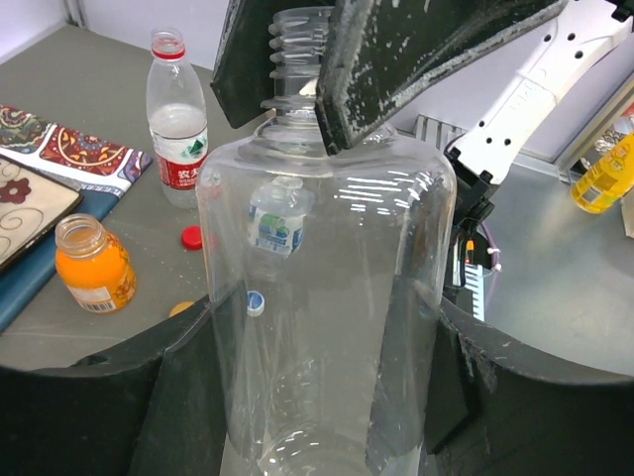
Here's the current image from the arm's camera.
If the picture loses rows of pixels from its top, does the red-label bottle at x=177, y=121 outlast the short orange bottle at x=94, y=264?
No.

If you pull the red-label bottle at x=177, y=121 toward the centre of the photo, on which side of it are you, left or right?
Right.

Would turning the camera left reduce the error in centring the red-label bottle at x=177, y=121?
Yes.

